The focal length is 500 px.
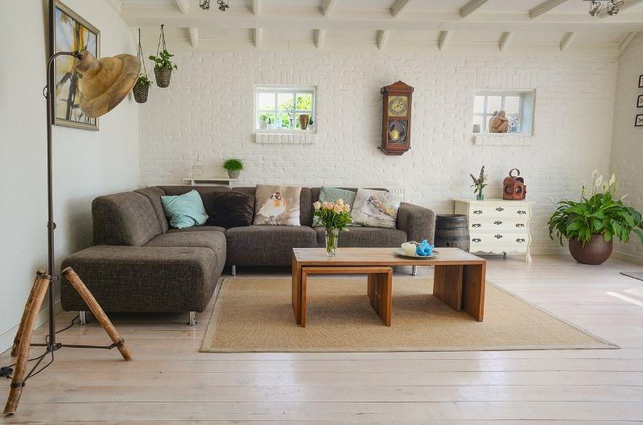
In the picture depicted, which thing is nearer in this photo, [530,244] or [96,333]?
[96,333]

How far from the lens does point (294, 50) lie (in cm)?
605

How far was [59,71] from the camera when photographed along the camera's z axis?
12.0 ft

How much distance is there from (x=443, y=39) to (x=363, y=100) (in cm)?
118

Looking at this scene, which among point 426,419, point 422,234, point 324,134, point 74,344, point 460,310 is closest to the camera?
point 426,419

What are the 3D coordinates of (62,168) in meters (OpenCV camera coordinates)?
(-1.94, -0.33, 3.77)

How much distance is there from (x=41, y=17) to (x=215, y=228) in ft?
7.82

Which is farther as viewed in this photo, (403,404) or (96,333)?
(96,333)

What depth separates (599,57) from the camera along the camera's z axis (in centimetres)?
629

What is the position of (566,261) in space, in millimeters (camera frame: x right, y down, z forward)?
(2959, 589, 6094)

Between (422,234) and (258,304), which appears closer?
(258,304)

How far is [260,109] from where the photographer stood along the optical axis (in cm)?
625

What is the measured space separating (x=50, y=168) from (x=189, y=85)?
3.69 meters

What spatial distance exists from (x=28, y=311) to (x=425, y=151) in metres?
4.91

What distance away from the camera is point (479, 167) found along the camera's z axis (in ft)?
20.9

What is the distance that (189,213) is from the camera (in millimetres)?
5180

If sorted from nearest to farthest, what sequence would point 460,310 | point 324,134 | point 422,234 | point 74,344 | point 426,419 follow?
point 426,419 < point 74,344 < point 460,310 < point 422,234 < point 324,134

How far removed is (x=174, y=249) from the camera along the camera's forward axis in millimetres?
3684

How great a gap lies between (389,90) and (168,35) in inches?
105

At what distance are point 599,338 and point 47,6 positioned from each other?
434cm

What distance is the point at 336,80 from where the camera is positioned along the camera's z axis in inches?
241

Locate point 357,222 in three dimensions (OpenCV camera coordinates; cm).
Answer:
(39, 11, 541)

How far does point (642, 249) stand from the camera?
5.89m
